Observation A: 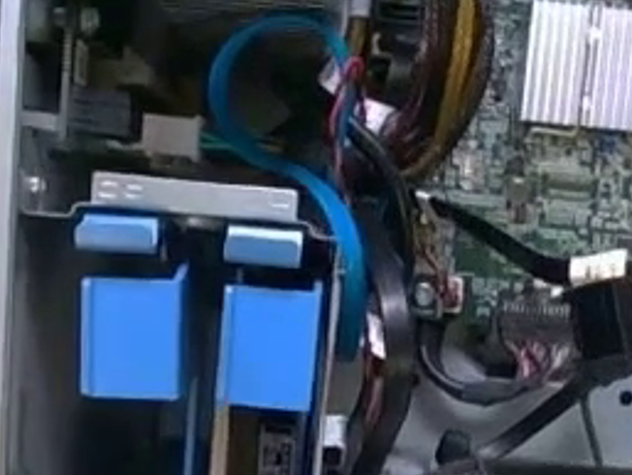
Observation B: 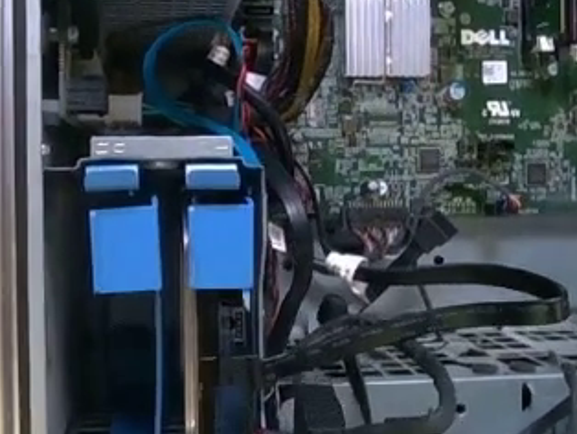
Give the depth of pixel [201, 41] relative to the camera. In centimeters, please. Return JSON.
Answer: {"answer_cm": 29.0}
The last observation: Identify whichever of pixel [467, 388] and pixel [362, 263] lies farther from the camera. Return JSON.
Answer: {"answer": "pixel [362, 263]"}
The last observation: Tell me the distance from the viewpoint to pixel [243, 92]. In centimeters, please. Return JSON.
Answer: {"answer_cm": 27.8}
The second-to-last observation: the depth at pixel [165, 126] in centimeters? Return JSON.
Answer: {"answer_cm": 26.2}
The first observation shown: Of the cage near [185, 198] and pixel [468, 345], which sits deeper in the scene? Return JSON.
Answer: {"answer": "pixel [468, 345]"}
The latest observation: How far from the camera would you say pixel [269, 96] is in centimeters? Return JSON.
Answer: {"answer_cm": 30.7}
